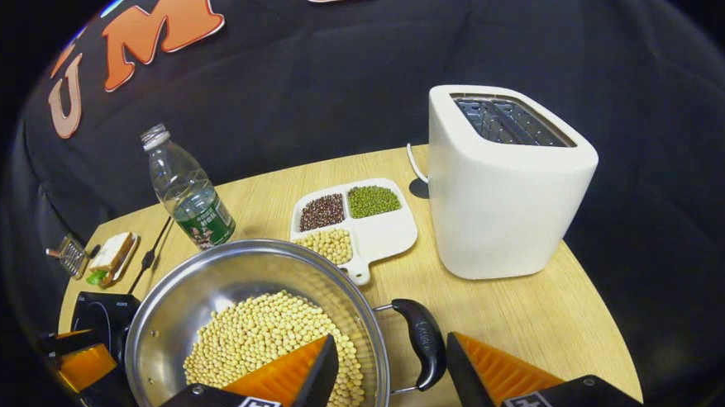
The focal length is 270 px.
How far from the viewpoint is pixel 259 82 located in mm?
468

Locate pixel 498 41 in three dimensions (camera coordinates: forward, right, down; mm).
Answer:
(406, 269, -401)

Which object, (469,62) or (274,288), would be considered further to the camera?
(469,62)

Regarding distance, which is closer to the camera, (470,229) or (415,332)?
(415,332)

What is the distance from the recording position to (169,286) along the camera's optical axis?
0.219 metres

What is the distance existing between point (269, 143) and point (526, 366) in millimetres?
613

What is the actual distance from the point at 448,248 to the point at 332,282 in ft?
0.381

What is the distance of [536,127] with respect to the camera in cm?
21.0

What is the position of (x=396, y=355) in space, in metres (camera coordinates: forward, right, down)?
(0.200, 0.028, 0.154)

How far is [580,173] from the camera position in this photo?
0.476 ft

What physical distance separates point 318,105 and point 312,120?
3.9 centimetres

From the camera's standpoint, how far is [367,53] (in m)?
0.451

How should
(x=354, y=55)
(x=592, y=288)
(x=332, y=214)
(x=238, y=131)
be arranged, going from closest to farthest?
1. (x=592, y=288)
2. (x=332, y=214)
3. (x=354, y=55)
4. (x=238, y=131)

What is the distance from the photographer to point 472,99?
287 mm

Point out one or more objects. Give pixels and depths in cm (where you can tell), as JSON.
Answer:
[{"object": "cooktop", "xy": [105, 313]}, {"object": "pot", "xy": [229, 276], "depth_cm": 24.9}, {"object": "white toaster", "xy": [506, 185], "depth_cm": 16.6}]

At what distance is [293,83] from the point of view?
0.484m

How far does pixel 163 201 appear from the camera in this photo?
23.4cm

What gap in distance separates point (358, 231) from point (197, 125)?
48.7 centimetres
